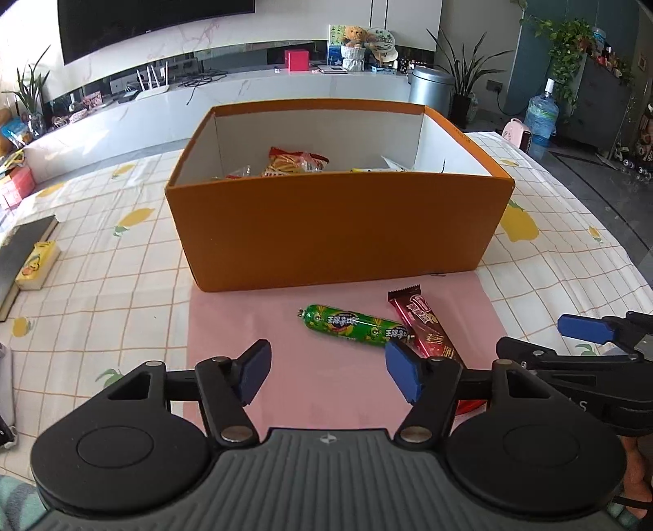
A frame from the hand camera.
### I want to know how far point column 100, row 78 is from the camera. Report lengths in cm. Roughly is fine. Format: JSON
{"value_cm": 114}

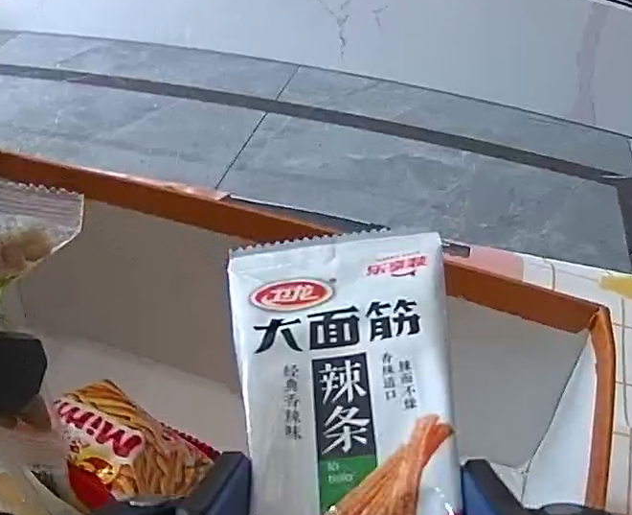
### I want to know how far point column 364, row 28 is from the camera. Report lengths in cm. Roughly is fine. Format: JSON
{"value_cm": 151}

